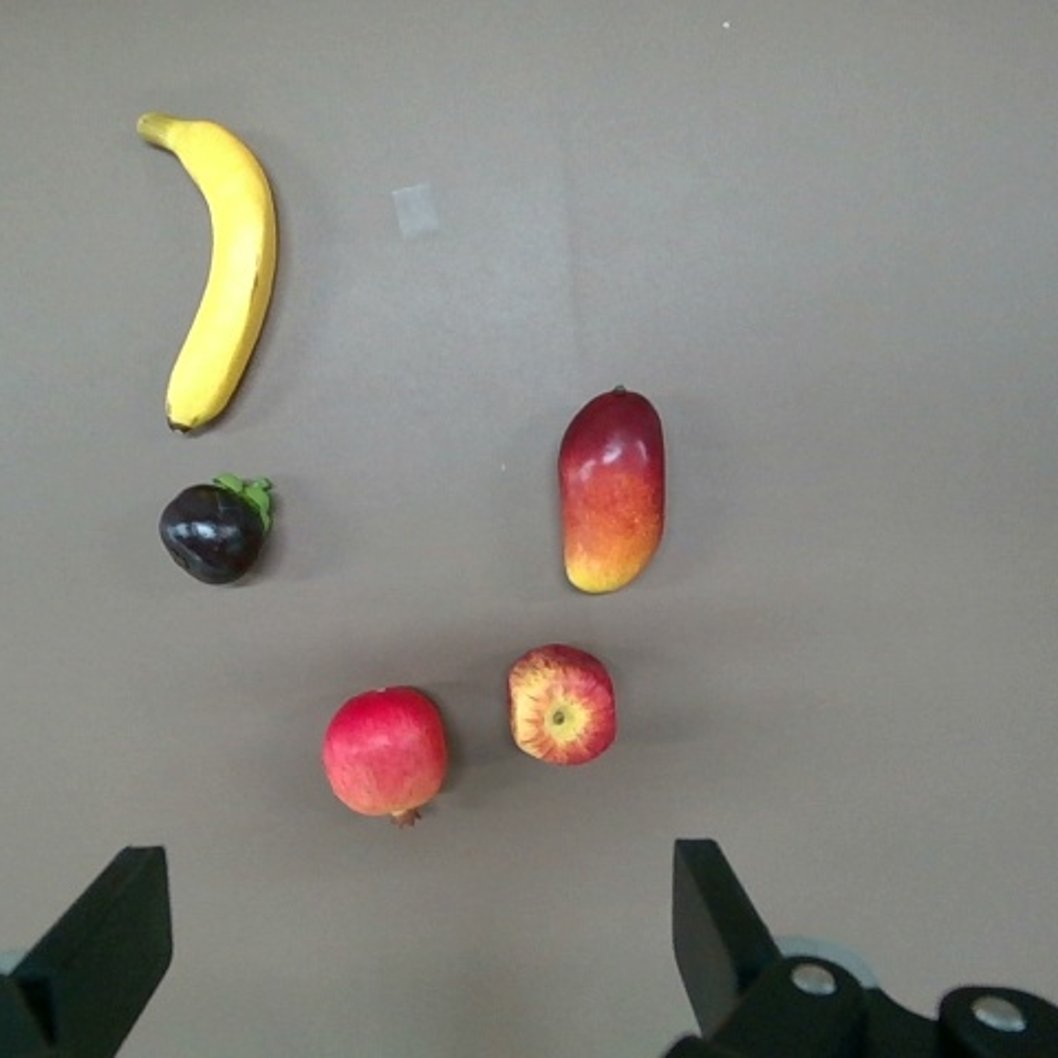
To pick up the red-yellow mango, how wide is it across? Roughly is fine.
6cm.

What would you say the width of the red pomegranate is? Roughly is fine.
8cm.

distance from the apple near [563, 706] to the dark mangosteen near [214, 532]? Roughly is fine.
23cm.

Tell me how wide the dark mangosteen is. Roughly is fine.
6cm.

Length of the red-yellow mango (longest side)? Roughly is fine.
12cm.

Give an estimate of the distance between the red pomegranate near [389, 752] and the banana near [221, 265]. Roughly is fine.
30cm.

